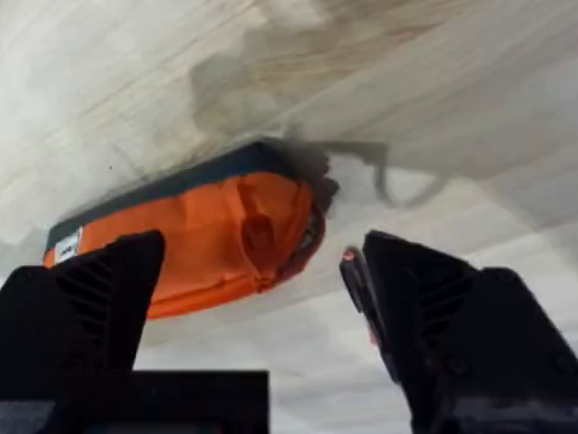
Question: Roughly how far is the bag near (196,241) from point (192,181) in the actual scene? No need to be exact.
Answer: 2 in

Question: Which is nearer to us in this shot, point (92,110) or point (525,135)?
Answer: Point (525,135)

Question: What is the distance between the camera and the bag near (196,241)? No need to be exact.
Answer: 9 in

